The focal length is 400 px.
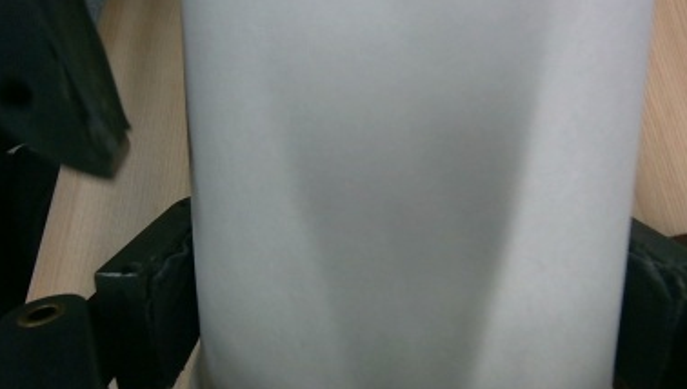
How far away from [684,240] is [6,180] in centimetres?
35.9

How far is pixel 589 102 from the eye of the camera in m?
0.05

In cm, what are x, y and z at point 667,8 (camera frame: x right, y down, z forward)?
(19.5, -11.2, 22.9)

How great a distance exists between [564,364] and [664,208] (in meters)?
0.17

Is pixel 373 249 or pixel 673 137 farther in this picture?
pixel 673 137

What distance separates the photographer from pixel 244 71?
0.05 metres

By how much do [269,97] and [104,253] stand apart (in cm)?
14.0

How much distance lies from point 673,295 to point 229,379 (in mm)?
72

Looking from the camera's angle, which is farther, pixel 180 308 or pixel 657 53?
pixel 657 53

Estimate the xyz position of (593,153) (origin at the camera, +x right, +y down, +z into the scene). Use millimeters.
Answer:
(33, -5, 51)

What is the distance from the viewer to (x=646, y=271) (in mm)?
64

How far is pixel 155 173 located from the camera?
168 mm

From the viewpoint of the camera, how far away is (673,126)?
0.20 metres

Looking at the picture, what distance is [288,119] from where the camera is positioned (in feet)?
0.16

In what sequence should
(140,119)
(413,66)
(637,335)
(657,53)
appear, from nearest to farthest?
1. (413,66)
2. (637,335)
3. (140,119)
4. (657,53)

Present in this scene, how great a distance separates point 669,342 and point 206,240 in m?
0.07

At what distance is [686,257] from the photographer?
0.206ft

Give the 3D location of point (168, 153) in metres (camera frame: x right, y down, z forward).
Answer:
(-0.076, -0.018, 0.172)

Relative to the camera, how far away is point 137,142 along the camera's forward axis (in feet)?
0.57

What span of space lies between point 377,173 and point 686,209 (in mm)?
204

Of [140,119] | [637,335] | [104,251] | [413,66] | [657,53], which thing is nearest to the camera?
[413,66]

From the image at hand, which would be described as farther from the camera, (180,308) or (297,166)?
(180,308)

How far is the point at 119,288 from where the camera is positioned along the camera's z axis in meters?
0.06
